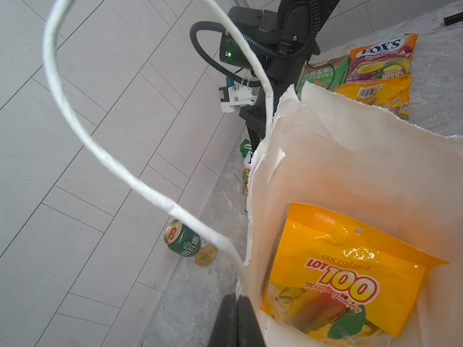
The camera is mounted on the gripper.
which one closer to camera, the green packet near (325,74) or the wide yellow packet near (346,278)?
the wide yellow packet
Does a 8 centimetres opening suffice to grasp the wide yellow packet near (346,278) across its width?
no
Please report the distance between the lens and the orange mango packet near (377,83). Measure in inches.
19.4 inches
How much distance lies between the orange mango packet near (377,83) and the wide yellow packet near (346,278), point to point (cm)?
44.3 centimetres
